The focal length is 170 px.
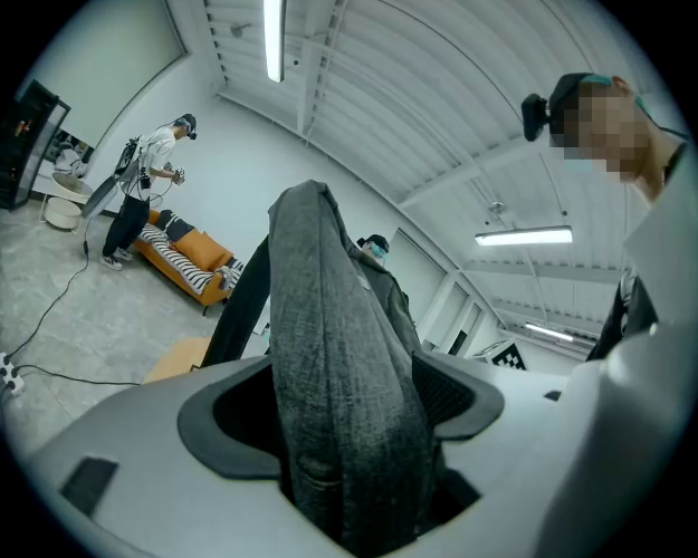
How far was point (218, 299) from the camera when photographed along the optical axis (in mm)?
1609

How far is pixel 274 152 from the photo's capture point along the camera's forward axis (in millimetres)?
1918

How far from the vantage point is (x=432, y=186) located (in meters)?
1.74

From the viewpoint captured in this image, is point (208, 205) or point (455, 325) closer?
point (208, 205)

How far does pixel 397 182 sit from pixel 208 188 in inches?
103.21

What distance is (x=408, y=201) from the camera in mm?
2245

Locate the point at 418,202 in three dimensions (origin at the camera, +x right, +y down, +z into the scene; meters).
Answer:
(1.041, -1.153, 2.304)

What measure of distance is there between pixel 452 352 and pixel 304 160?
200.69 inches

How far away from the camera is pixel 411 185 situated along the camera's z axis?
208.8 cm

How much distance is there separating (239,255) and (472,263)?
3934 mm

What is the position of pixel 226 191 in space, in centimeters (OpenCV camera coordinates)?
(-162.5, -116.3, 179.2)

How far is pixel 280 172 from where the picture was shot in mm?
1993

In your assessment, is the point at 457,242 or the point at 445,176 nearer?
the point at 445,176

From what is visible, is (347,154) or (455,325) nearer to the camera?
(347,154)

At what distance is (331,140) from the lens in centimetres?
197.4

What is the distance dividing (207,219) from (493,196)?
3340 mm

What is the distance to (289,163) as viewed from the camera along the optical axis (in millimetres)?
2010

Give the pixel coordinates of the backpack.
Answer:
(333, 364)
